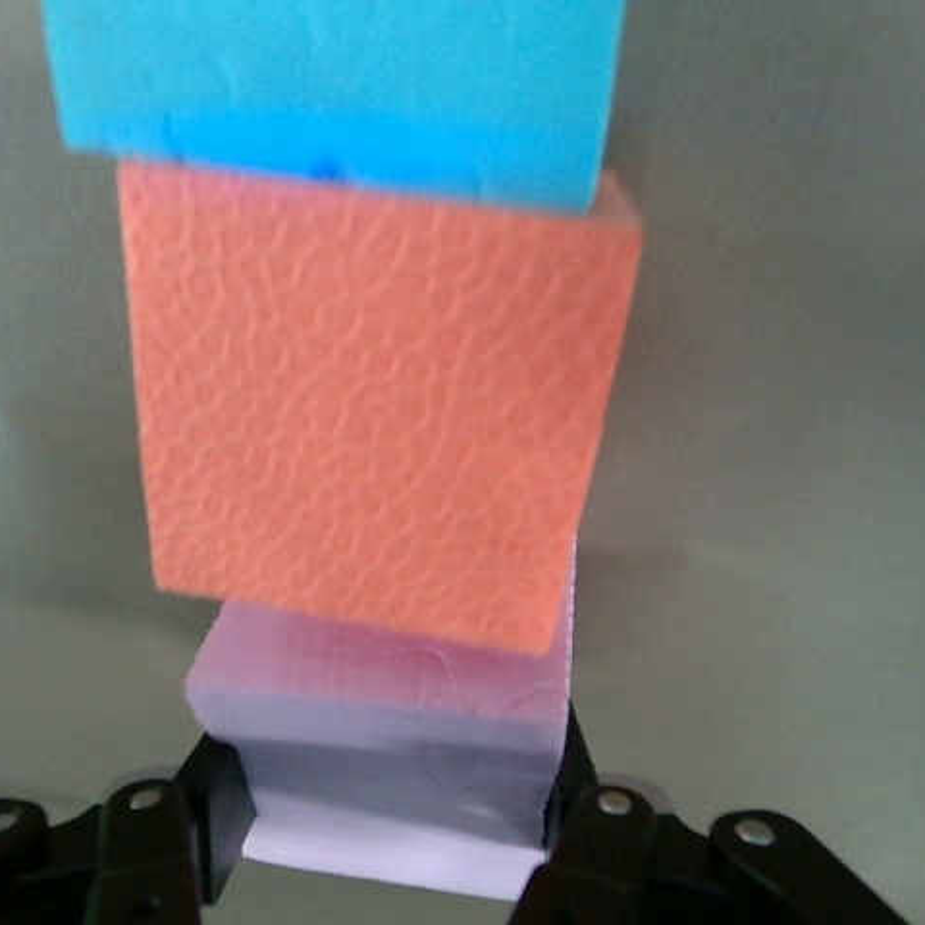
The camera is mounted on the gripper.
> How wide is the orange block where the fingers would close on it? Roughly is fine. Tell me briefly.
Probably around 6 centimetres.
